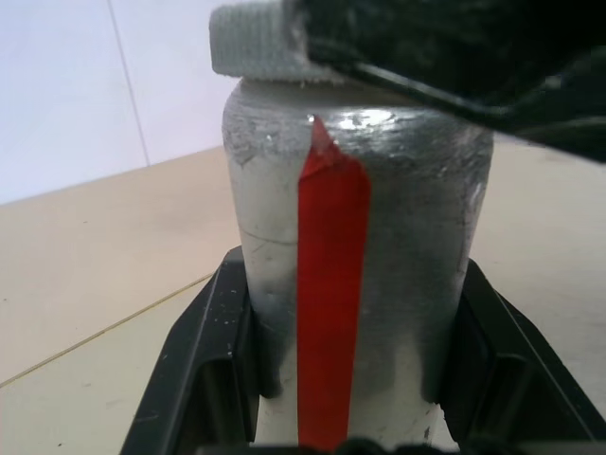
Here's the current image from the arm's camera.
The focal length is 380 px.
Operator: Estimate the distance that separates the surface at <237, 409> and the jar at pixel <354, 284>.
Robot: 2.9 centimetres
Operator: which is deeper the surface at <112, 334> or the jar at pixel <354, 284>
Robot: the surface at <112, 334>
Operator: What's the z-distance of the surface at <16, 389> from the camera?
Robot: 21.2 centimetres
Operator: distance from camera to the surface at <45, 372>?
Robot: 22.2 centimetres
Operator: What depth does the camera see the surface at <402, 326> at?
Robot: 6.1 centimetres
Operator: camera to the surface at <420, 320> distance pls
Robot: 6.1 centimetres
